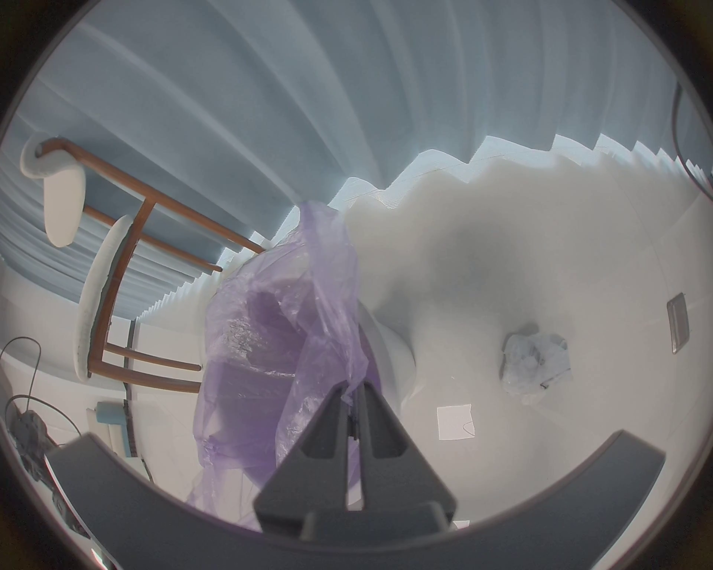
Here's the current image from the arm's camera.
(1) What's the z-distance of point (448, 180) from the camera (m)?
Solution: 0.411 metres.
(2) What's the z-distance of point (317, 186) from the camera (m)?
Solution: 0.450 metres.
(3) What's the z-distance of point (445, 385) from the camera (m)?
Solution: 0.291 metres.
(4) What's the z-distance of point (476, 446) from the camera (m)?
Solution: 0.225 metres.
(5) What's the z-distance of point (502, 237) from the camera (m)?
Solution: 0.319 metres.
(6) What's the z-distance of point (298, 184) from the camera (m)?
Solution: 0.414 metres.
